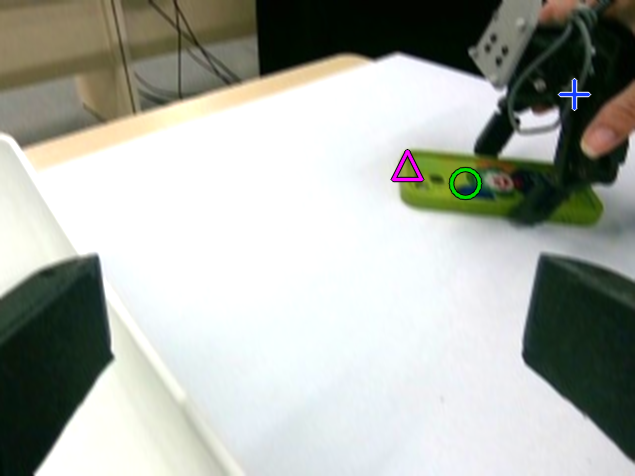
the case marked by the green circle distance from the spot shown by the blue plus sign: 10.3 centimeters.
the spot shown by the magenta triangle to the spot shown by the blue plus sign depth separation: 9.7 centimeters.
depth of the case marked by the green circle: 36.8 centimeters.
